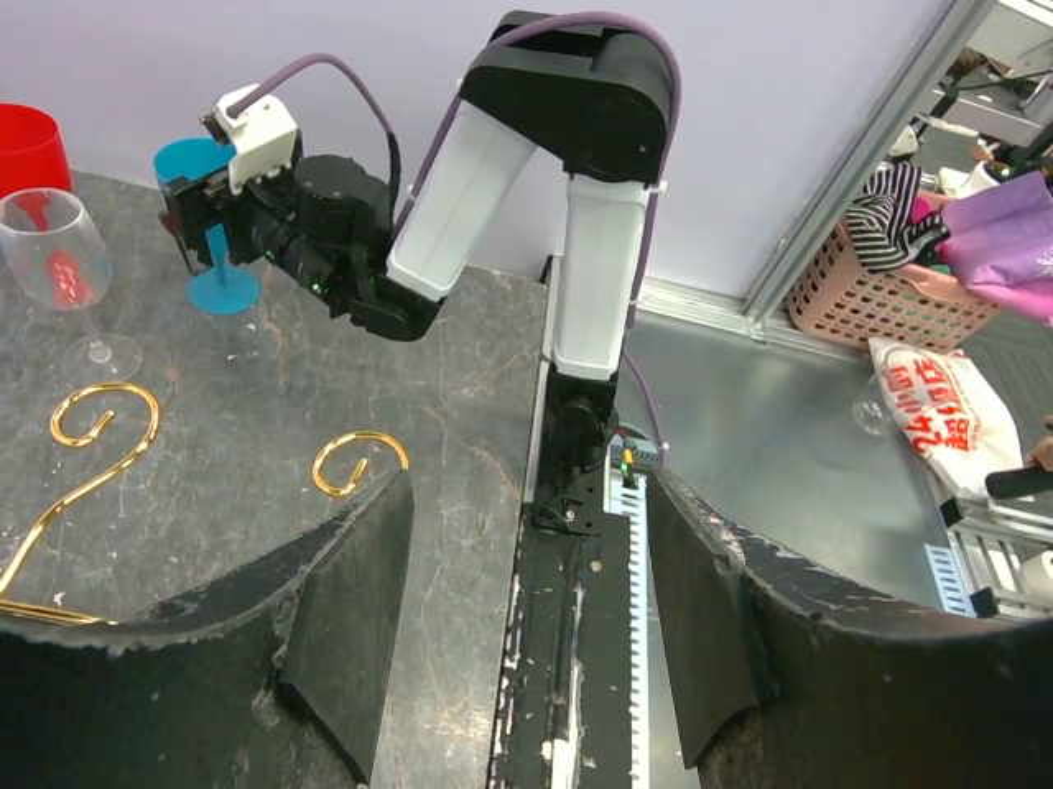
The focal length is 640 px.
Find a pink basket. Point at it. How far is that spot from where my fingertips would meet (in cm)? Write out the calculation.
Where the fingertips would meet: at (526, 476), depth ≈ 14.9 cm
Pink basket: at (839, 303), depth ≈ 84.5 cm
Forward = object depth − fingertip depth = 84.5 − 14.9 = 69.6 cm
Right of the fingertips ≈ 40.3 cm
Down from the fingertips ≈ -13.8 cm
Total distance = √(forward² + right² + down²) = √(69.6² + 40.3² + (-13.8)²) = 81.6 cm
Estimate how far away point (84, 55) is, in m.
0.72
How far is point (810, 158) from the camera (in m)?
0.75
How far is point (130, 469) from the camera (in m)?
0.56
